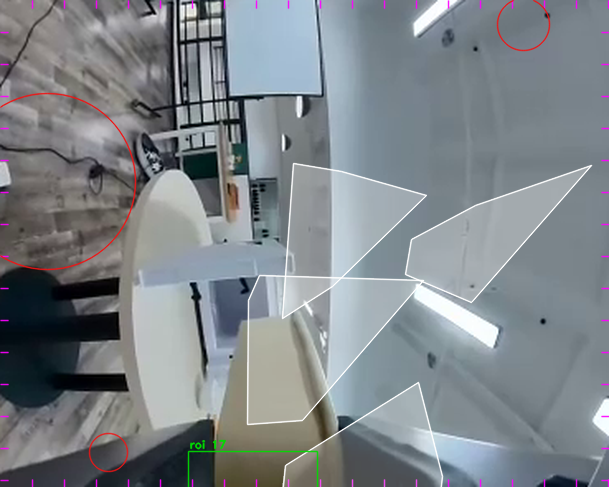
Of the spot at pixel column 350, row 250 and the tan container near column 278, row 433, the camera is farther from the spot at pixel column 350, row 250.
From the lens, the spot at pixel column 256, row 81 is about 211 cm away.
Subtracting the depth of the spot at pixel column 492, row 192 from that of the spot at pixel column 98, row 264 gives -143 cm.
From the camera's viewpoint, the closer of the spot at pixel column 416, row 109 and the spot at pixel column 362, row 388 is the spot at pixel column 416, row 109.
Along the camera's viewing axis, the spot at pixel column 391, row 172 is 346 cm out.
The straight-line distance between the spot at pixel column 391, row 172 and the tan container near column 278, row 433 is 375 cm.
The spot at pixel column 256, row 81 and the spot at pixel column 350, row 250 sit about 237 cm from each other.
